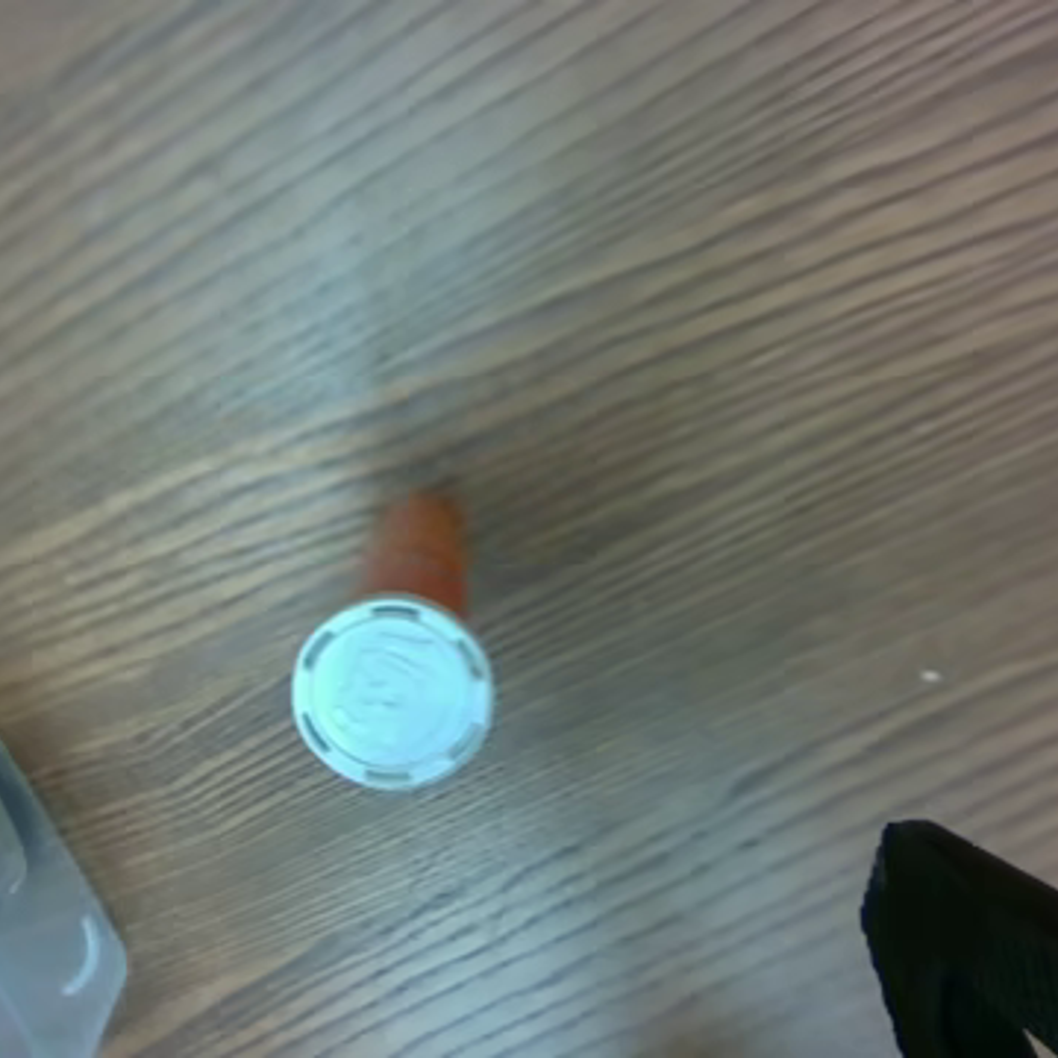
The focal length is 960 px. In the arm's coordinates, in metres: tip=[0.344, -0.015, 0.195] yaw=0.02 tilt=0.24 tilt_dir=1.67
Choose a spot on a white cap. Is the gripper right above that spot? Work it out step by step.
White cap: at (392, 677)
Spot straight below the gripper: (409, 654)
Gap right in the picture ≈ -0.003 m
Gap up in the picture ≈ -0.005 m
Picture right, in the arm's axes = (cos(yaw), sin(yaw)) = (cos(0.02), sin(0.02)) = (1.000, 0.020)
Picture up, in the arm's axes = (-sin(yaw), cos(yaw)) = (-0.020, 1.000)
Move = gap right · picture right + gap up · picture up = -0.003 · (1.000, 0.020) + (-0.005) · (-0.020, 1.000) = (-0.003, -0.005) m
Goal = tip + move = (0.344, -0.015) + (-0.003, -0.005) = (0.341, -0.020) m
Distance to move = √((-0.003)² + (-0.005)²) = 0.006 m
Lined up (within 0.02 m)? 0.006 < 0.02, so yes
